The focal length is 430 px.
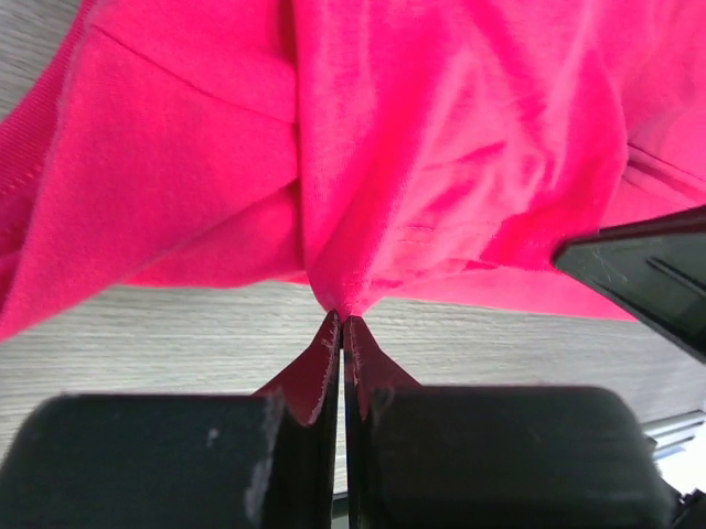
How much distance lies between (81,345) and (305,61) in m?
0.118

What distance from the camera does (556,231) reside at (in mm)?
201

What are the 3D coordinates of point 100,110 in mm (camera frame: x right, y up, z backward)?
(-66, 40, -111)

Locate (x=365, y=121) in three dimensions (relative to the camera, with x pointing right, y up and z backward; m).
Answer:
(0.004, 0.050, -0.148)

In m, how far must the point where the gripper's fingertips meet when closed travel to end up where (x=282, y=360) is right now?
0.055

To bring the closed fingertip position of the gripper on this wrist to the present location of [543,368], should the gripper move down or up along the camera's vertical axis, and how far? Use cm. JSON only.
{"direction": "down", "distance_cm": 5.8}

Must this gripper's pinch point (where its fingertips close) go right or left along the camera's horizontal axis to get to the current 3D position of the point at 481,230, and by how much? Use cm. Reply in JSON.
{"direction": "right", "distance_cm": 6.2}

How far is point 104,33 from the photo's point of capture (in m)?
0.106

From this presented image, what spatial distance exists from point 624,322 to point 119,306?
38.3cm

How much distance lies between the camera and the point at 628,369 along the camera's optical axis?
41.8 centimetres

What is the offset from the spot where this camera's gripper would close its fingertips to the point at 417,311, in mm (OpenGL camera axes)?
(36, -5, -73)

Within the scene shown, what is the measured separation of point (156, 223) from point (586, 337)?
1.079ft

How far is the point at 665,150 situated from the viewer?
0.848 feet

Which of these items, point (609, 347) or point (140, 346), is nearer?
point (140, 346)

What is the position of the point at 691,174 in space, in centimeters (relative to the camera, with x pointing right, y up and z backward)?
(22.2, 6.1, -28.3)

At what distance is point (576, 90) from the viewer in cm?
18.9

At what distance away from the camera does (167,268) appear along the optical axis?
0.459 ft

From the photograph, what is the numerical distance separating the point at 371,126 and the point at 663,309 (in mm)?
151

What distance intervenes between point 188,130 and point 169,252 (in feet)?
0.123

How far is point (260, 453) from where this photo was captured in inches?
1.23

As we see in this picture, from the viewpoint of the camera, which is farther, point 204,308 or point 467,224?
point 467,224

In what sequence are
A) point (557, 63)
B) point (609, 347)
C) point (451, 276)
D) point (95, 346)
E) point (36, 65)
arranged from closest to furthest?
point (36, 65), point (95, 346), point (557, 63), point (451, 276), point (609, 347)

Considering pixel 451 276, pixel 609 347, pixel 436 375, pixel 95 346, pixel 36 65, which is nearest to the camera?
pixel 36 65

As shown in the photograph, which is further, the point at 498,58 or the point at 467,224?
the point at 467,224

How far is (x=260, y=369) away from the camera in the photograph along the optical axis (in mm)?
187

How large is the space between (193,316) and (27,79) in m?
0.087

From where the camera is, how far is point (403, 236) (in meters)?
0.179
